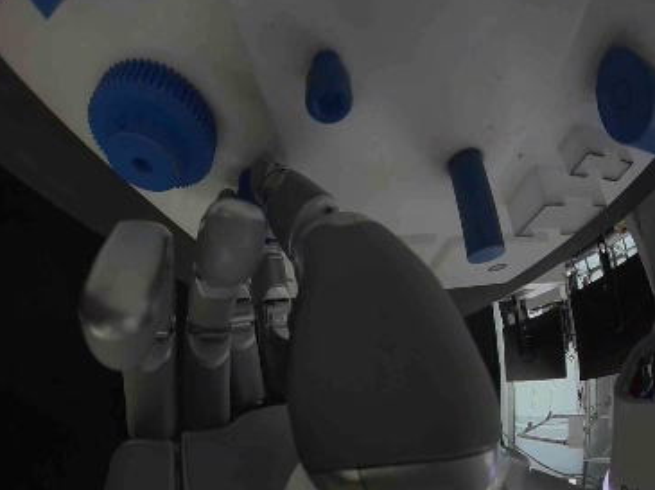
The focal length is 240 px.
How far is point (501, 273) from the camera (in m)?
0.255
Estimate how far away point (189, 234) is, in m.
0.194
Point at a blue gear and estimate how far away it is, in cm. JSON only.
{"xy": [153, 124], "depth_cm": 7.8}
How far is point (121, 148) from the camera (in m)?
0.079
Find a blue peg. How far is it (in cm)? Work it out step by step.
Location: (325, 83)
Edges: (329, 49), (329, 122)
Apparent size = 122 - 49 = 73 px
Real size ≈ 1.8 cm
Distance = focal length · real size / apparent size = 240 · 1.8 / 73 = 5.9 cm
